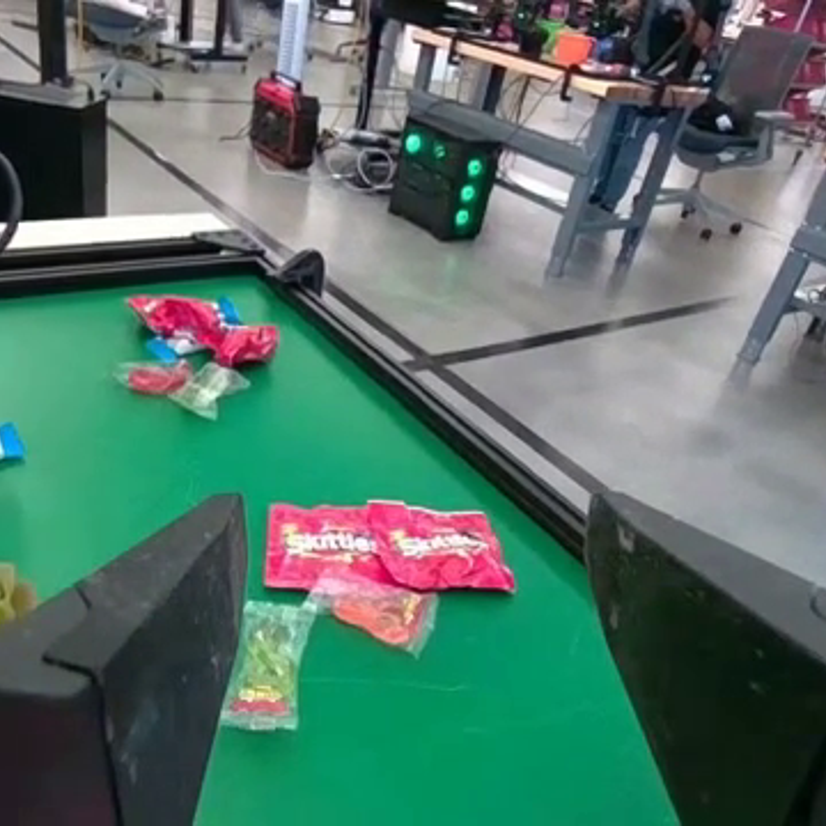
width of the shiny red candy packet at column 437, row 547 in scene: 7.9 centimetres
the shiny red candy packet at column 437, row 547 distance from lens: 45.5 centimetres
